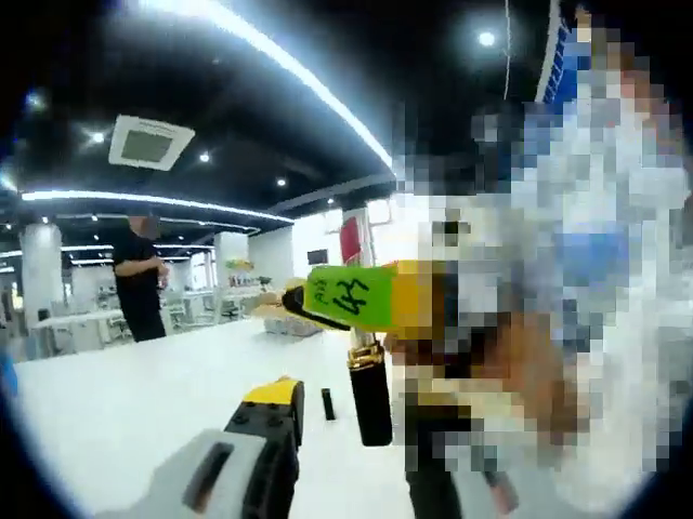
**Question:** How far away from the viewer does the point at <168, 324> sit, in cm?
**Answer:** 241.0

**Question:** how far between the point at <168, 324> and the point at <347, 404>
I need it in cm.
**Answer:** 335.4

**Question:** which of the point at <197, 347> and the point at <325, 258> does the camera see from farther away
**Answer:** point at <325, 258>

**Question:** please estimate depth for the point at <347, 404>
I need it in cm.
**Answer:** 35.6

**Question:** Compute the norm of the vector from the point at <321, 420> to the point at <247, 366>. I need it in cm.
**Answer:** 33.8

